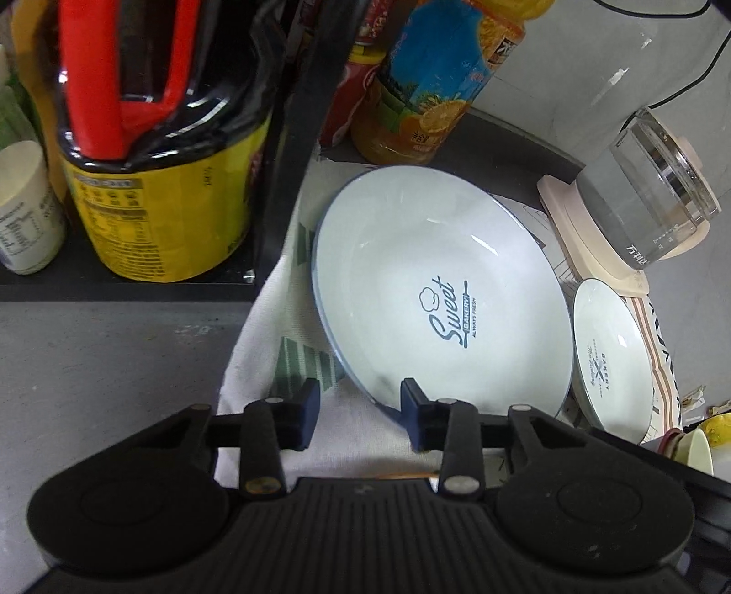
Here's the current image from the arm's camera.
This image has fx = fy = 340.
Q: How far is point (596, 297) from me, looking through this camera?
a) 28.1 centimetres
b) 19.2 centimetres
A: a) 28.1 centimetres
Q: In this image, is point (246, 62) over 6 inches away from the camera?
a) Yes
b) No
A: b) No
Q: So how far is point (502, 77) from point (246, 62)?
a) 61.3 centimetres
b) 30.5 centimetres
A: b) 30.5 centimetres
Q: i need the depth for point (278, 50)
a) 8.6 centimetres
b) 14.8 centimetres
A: a) 8.6 centimetres
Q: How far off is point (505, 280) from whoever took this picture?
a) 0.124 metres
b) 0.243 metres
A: b) 0.243 metres
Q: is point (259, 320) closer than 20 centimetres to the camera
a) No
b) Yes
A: b) Yes
